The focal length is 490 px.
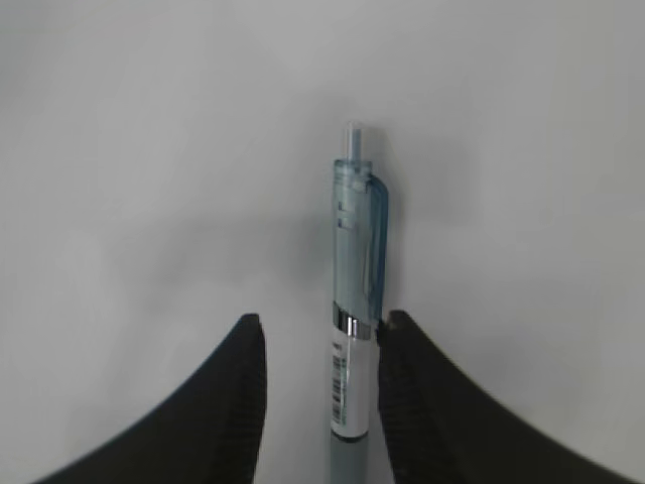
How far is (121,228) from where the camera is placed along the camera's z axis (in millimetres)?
157

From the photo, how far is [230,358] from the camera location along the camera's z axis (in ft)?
0.31

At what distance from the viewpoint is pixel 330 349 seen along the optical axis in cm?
15.7

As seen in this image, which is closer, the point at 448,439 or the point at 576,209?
the point at 448,439

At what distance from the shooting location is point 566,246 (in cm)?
14.7

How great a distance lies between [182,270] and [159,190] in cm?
2.6

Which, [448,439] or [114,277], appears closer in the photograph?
[448,439]

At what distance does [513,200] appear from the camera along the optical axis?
14.6cm

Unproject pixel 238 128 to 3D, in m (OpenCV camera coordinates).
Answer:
(-0.026, -0.028, 0.148)

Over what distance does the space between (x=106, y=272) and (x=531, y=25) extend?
14.7cm

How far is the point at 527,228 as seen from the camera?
0.482ft

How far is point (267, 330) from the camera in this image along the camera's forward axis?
0.520 feet

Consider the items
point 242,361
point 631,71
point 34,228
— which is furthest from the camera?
point 34,228

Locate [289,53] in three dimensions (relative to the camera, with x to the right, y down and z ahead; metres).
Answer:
(-0.010, -0.049, 0.144)

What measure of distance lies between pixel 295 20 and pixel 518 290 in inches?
4.07

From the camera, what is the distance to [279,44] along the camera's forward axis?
0.471 feet

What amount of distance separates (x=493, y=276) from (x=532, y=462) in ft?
0.30
